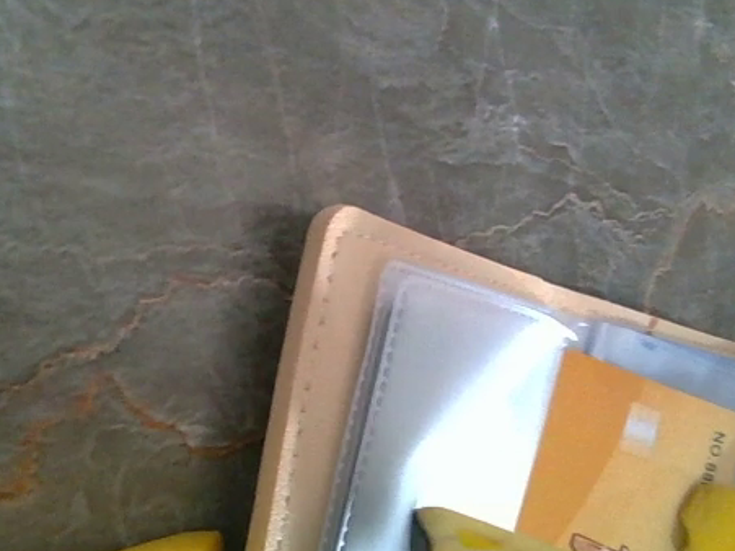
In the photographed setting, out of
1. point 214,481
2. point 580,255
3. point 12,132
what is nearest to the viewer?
point 12,132

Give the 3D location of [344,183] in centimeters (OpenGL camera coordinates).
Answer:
(-0.4, 1.4, -9.6)

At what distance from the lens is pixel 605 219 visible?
14.3 centimetres

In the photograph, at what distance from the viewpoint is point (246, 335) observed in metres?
0.088

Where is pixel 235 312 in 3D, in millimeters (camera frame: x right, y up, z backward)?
(-18, -5, -87)

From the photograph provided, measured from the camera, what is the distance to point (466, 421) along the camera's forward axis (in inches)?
4.25

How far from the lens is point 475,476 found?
0.111 m

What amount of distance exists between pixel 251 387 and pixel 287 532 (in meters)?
0.020

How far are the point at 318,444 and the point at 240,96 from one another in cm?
4.8

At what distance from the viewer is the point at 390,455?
0.096m

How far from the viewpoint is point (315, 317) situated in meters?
0.086

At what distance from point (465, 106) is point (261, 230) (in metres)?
0.045

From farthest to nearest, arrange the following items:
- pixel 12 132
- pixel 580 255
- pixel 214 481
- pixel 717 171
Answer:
1. pixel 717 171
2. pixel 580 255
3. pixel 214 481
4. pixel 12 132

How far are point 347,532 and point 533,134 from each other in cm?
7.9

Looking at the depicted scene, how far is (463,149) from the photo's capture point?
4.42 inches

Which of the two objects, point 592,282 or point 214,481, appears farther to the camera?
point 592,282

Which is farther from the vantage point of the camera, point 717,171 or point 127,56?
point 717,171

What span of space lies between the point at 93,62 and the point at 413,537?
2.89 inches

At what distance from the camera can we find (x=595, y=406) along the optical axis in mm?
131

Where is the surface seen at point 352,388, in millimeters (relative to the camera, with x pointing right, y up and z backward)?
(-2, -16, -91)

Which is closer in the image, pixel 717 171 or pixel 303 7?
pixel 303 7

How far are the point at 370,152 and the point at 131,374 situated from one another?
48mm

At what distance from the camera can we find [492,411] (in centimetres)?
11.3
